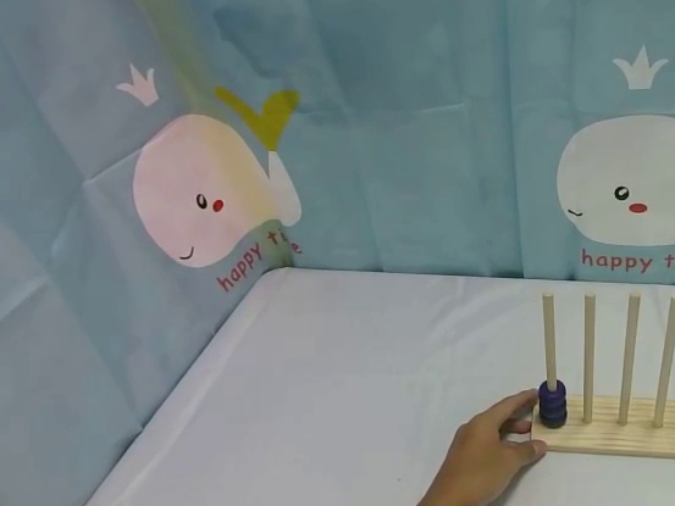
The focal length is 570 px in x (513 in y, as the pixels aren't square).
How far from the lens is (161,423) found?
73.0 cm

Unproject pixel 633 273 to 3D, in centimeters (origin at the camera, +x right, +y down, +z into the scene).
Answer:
(39.6, 3.5, 70.8)

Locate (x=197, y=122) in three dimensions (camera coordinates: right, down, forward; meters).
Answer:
(-0.164, -0.180, 0.775)

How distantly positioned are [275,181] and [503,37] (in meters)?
0.370

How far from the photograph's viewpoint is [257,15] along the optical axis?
24.89 inches

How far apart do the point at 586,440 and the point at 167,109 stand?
62.0cm

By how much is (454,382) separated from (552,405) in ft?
0.478

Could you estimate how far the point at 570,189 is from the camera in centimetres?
65.3

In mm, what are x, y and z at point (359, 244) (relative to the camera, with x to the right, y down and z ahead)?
(32, -14, 834)

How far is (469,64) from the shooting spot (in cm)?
59.8

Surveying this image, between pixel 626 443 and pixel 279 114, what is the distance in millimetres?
561

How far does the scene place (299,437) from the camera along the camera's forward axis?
2.187ft

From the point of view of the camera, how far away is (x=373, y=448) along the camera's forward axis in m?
0.631

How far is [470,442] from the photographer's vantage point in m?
0.521

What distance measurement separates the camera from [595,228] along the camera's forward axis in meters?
0.677

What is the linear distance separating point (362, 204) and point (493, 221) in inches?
6.91

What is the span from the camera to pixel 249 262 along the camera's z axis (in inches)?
35.18

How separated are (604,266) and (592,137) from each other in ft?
0.742
